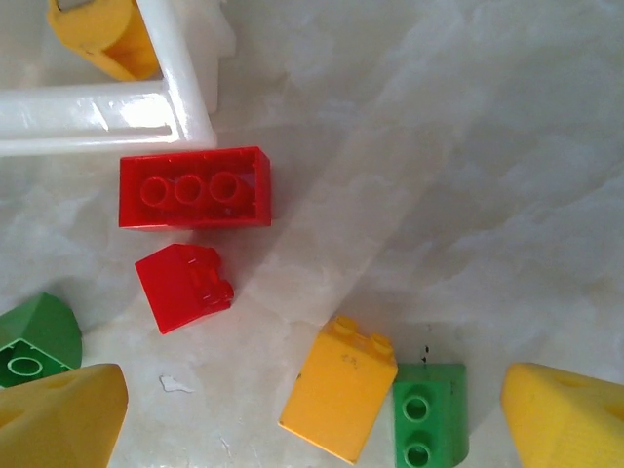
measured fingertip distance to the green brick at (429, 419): 64 mm.
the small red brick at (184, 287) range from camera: 151 mm.
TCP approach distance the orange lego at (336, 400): 30 mm.
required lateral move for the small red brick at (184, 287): Left.
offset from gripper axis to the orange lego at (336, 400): Right: 8 mm; down: 40 mm.
